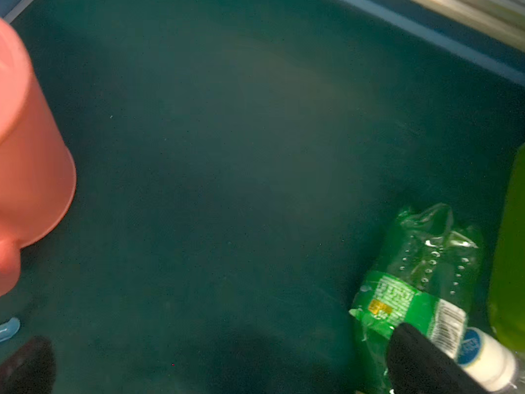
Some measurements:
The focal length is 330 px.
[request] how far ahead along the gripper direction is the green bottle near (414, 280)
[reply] 0.110 m
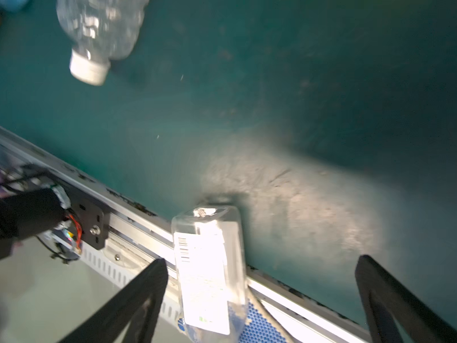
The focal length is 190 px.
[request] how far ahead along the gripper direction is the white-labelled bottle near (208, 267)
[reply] 0.059 m
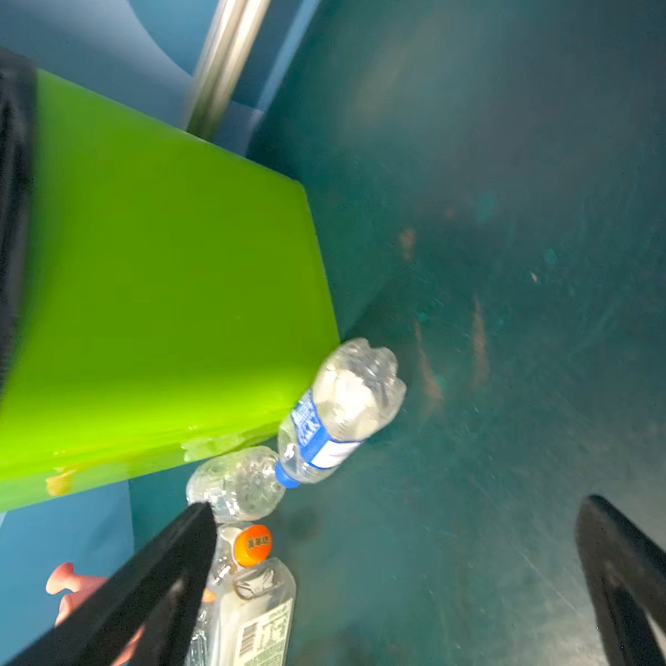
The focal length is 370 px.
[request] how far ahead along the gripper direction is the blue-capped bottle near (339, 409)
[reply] 0.132 m
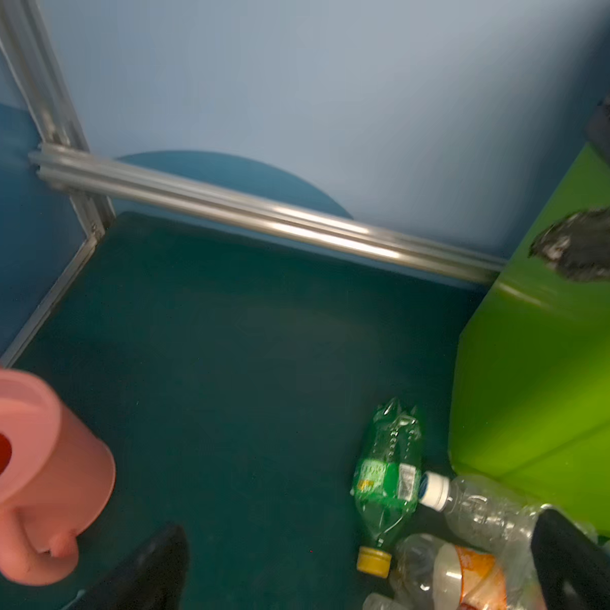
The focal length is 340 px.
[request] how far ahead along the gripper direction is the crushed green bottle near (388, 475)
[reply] 0.187 m
